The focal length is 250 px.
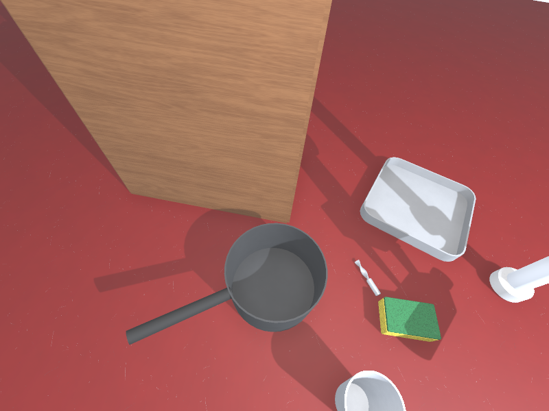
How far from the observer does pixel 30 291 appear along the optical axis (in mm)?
554

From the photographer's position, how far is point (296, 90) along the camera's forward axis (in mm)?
380

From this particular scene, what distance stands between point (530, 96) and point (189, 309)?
159.2 cm

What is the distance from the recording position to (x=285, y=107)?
405 millimetres

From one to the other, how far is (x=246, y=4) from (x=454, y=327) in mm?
710

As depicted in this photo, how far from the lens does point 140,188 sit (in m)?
0.683

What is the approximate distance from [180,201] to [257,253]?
0.856 feet

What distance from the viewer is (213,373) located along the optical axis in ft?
1.597

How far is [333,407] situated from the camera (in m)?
0.467

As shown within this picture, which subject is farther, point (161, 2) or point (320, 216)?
point (320, 216)

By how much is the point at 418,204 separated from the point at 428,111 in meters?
0.507

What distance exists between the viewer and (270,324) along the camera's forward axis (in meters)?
0.455

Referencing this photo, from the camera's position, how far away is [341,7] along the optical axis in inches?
64.04

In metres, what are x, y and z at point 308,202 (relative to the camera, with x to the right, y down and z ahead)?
(0.097, -0.009, 0.731)

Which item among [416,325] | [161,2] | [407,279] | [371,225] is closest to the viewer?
[161,2]

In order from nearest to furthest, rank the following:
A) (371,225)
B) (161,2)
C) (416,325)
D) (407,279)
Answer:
(161,2)
(416,325)
(407,279)
(371,225)

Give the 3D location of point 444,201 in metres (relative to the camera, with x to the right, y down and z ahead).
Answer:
(0.504, -0.013, 0.756)

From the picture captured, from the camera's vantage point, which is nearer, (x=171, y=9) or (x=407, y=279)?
(x=171, y=9)

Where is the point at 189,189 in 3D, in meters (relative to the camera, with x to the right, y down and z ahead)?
(-0.216, -0.041, 0.645)

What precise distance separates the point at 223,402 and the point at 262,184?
1.395 ft

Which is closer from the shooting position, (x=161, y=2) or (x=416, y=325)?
(x=161, y=2)

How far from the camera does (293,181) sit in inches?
21.43

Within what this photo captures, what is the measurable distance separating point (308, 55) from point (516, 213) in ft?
2.661
